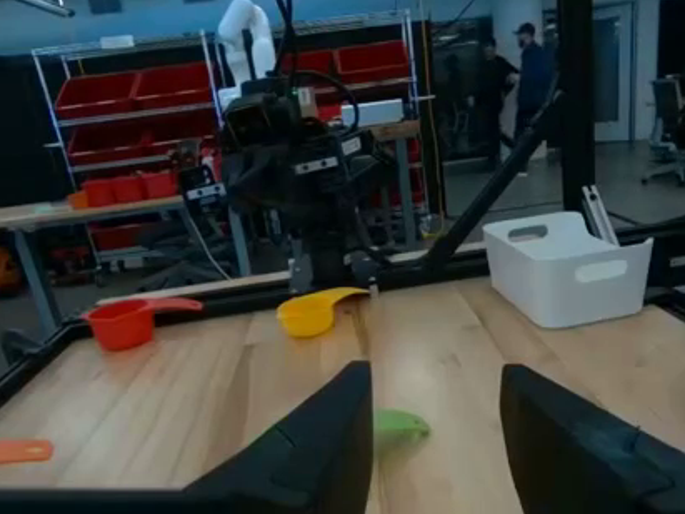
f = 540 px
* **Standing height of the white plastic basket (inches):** 3.2
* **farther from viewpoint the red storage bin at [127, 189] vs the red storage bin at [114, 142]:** red storage bin at [114, 142]
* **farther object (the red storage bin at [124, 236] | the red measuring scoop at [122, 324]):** red storage bin
